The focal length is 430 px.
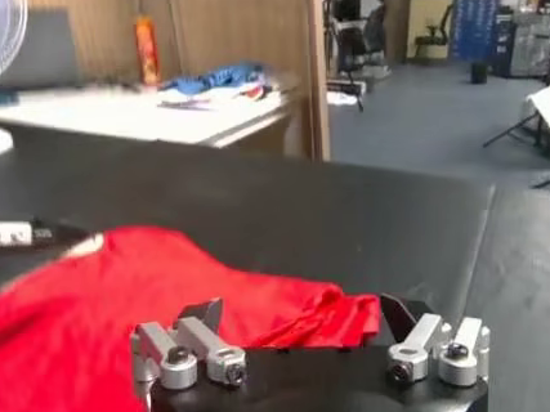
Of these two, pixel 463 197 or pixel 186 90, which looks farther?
pixel 186 90

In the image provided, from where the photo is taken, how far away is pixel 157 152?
0.748 metres

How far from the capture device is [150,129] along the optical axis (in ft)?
3.018

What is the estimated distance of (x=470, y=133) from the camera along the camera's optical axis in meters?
3.360

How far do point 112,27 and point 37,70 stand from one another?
34.0 centimetres

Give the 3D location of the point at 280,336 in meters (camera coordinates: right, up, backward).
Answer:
(0.003, -0.088, -0.285)

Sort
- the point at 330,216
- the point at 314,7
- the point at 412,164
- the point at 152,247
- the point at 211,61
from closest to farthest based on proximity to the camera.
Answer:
the point at 152,247, the point at 330,216, the point at 314,7, the point at 211,61, the point at 412,164

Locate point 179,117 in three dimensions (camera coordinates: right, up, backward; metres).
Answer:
(-0.223, 0.206, -0.997)

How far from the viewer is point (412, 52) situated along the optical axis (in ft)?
21.558

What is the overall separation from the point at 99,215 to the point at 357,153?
9.135 ft

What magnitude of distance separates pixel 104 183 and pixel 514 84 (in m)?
5.381

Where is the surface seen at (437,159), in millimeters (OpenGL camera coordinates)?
(1118, 324, -2892)

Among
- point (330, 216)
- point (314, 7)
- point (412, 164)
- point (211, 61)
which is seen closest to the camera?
point (330, 216)

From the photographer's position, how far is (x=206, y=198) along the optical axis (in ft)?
1.785

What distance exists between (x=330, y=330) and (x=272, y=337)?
0.131 ft

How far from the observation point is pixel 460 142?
10.453ft

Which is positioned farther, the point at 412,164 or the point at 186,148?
the point at 412,164

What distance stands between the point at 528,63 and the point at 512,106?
154.5 cm

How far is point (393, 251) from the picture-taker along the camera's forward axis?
0.399 meters

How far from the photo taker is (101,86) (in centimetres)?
151.5

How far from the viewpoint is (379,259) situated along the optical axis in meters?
0.390

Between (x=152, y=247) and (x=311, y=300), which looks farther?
(x=152, y=247)

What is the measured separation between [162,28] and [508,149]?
2.482 metres
